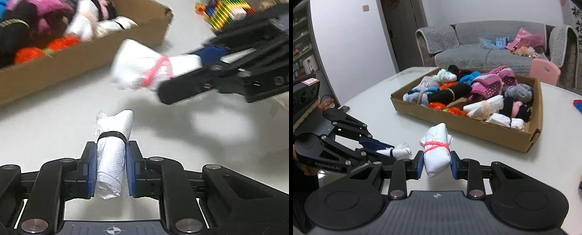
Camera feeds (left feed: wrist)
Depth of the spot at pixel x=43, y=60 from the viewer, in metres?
0.205 m from the camera.
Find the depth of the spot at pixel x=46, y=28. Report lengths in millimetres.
Roughly 262 mm.
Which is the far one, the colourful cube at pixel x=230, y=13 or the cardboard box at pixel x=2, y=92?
It would be the colourful cube.
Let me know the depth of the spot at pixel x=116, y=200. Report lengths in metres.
0.179 m.
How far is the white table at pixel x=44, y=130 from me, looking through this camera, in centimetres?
Close to 20.8 cm.
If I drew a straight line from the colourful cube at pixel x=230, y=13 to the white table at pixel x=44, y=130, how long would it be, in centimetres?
They're about 30.2 cm apart.
